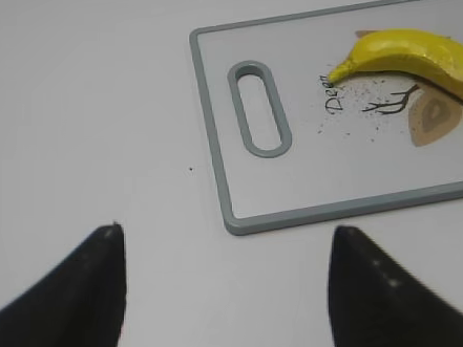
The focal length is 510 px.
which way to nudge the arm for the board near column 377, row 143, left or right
Right, that's it.
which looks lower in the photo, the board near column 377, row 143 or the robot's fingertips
In the photo, the robot's fingertips appear lower than the board near column 377, row 143.
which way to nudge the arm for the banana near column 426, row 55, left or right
Right, that's it.
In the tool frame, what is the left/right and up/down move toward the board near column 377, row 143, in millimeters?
Go 119 millimeters right and 80 millimeters down.
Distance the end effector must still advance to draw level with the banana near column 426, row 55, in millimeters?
Around 303 millimeters to go.
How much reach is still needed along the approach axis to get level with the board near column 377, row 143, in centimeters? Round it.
The board near column 377, row 143: 26 centimeters.
